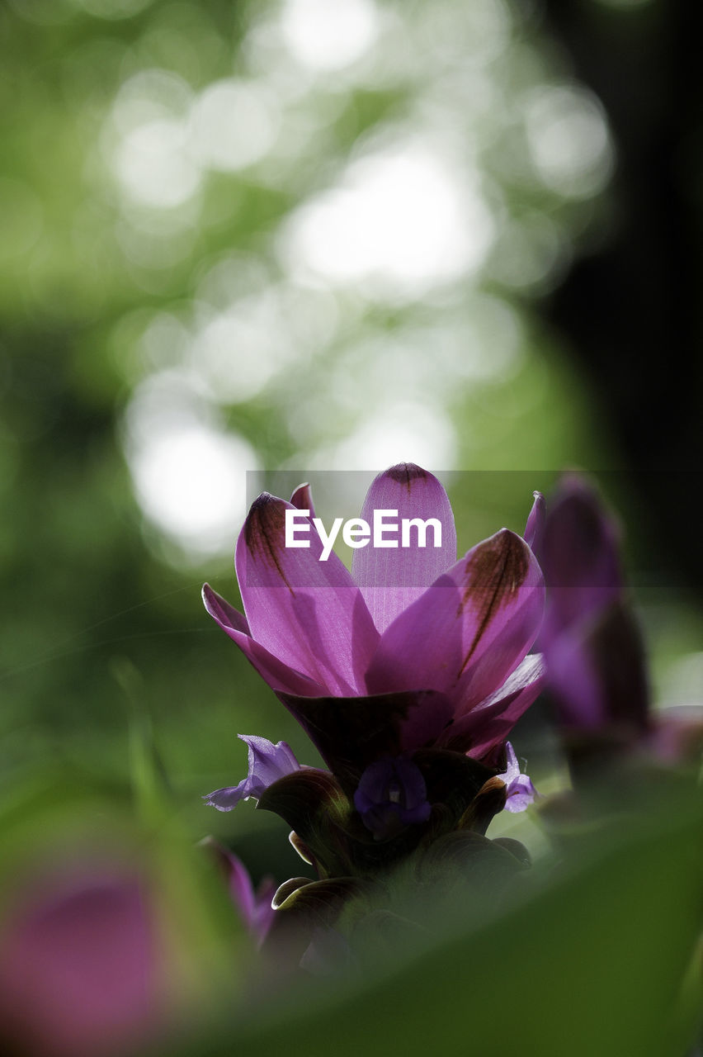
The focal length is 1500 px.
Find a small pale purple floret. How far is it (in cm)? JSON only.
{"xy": [257, 773], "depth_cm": 27.0}
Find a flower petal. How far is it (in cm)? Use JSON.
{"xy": [303, 603], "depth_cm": 26.9}
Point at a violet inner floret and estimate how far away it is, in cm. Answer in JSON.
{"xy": [392, 796], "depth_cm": 25.2}
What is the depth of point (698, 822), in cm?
17.8
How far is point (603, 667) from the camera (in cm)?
31.3
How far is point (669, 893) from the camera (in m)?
0.178
